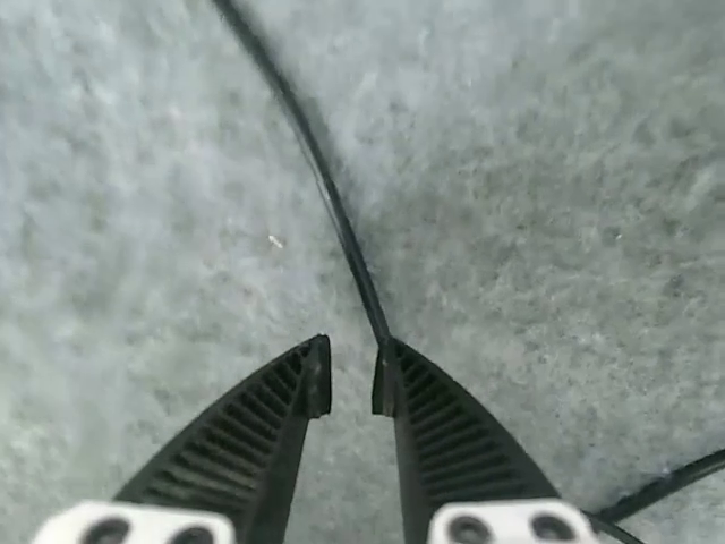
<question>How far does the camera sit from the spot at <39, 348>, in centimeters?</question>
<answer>13.9 centimeters from the camera.</answer>
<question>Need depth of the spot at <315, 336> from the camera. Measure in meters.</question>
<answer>It's 0.128 meters away.</answer>
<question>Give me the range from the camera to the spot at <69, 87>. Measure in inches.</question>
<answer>Depth: 4.4 inches.</answer>
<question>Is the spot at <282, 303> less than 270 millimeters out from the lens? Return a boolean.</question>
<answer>True</answer>
